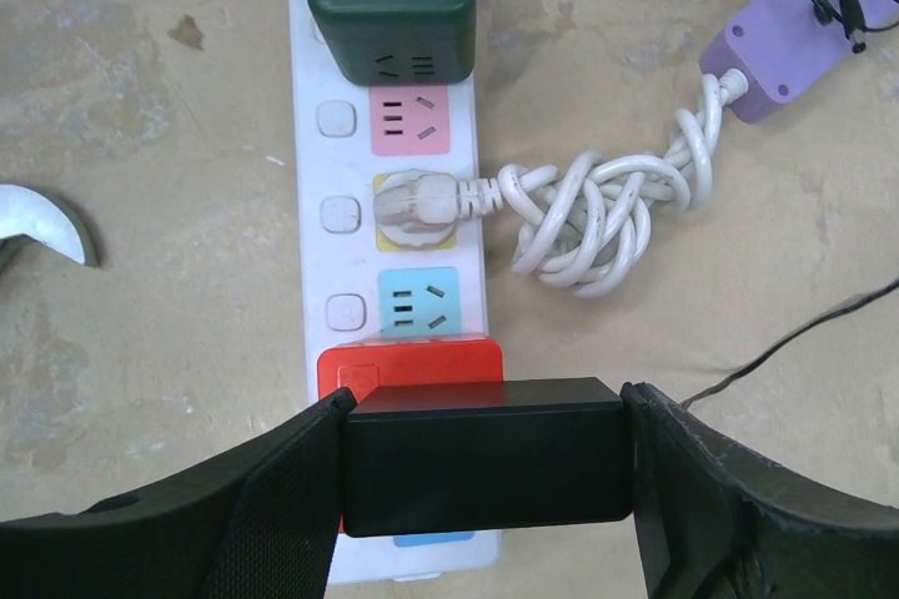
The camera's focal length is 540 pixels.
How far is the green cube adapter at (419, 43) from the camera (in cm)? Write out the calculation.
True span ≈ 5.3 cm
Edge pixels: (327, 43), (475, 43)
Span in pixels = 475 − 327 = 148 px
Depth = focal length × true span / span in pixels = 540 × 5.3 / 148 = 19.3 cm
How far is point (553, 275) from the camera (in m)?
0.223
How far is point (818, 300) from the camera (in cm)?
28.9
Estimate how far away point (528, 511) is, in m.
0.124
